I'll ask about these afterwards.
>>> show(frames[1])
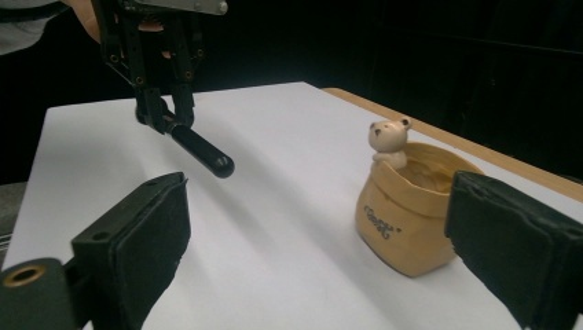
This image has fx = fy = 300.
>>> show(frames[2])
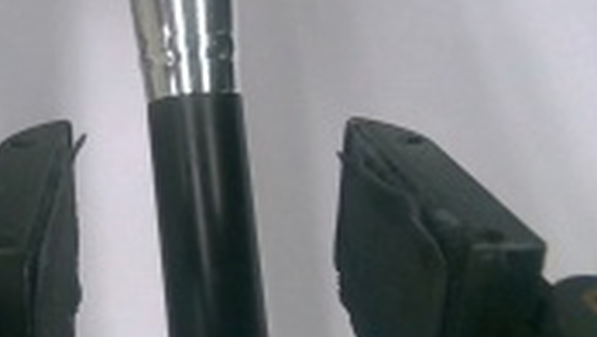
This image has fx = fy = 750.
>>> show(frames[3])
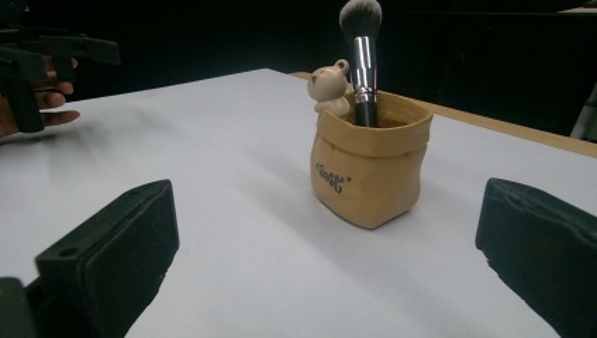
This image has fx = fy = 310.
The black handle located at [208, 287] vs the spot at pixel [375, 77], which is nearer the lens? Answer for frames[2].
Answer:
The black handle located at [208, 287]
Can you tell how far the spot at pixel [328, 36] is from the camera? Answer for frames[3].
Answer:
147.4 centimeters
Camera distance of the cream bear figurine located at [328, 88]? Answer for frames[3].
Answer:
20.2 centimeters
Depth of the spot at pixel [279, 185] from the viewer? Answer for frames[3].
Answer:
27.3 centimeters
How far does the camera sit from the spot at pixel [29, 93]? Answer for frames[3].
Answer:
34.8 centimeters
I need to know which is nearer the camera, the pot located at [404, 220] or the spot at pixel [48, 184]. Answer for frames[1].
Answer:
The pot located at [404, 220]
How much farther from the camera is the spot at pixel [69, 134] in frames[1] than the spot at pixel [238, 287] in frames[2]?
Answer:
29.9 centimeters
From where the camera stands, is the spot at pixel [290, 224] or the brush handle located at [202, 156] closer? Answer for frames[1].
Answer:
The brush handle located at [202, 156]
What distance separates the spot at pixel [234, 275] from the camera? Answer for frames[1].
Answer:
21.6 centimeters
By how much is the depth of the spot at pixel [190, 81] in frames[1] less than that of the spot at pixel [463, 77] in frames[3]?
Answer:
127.1 centimeters
